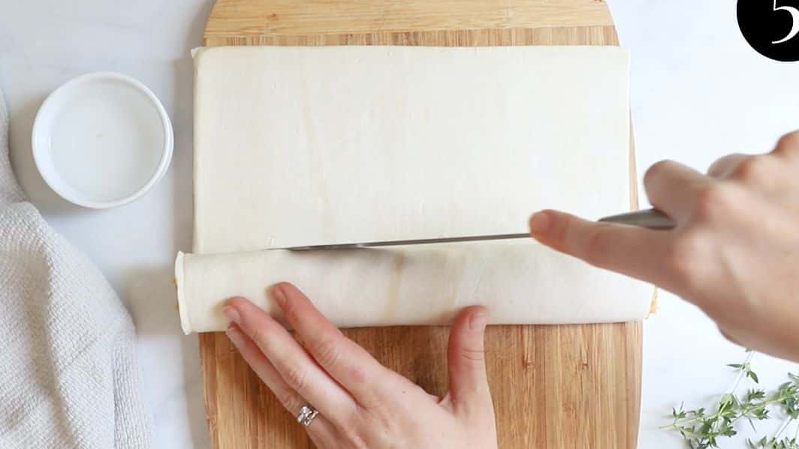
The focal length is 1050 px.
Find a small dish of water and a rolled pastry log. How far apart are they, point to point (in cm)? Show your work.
Small dish of water: pixel (103, 140), depth ≈ 62.3 cm
Rolled pastry log: pixel (414, 286), depth ≈ 59.2 cm
Offset in the image plane ≈ 20.3 cm
Depth offset = 62.3 - 59.2 = 3.1 cm
Total distance = √(offset in the image plane² + depth offset²) = √(20.3² + 3.1²) = 20.5 cm
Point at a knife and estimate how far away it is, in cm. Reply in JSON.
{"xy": [617, 218], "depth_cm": 48.9}
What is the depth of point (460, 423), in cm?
59.7
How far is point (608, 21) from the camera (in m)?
0.627
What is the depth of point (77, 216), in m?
0.637
